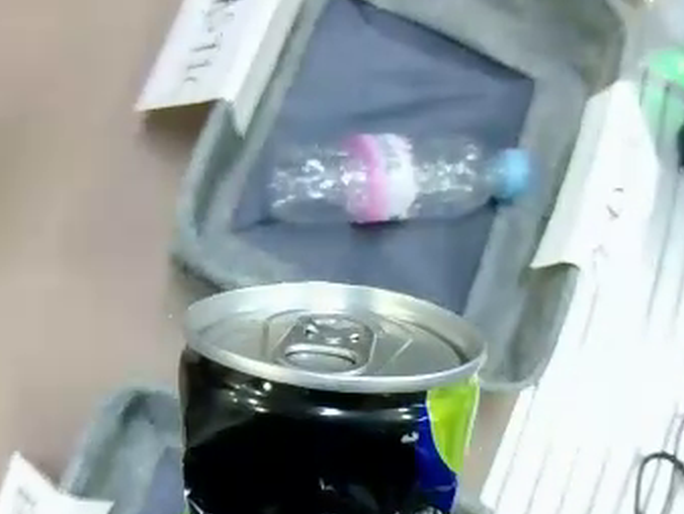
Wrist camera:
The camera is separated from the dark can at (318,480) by 4.3 inches.
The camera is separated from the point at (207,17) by 17.1 inches.
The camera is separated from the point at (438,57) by 20.4 inches.
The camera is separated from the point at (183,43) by 17.3 inches.
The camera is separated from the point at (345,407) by 4.2 inches.
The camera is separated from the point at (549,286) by 17.0 inches.
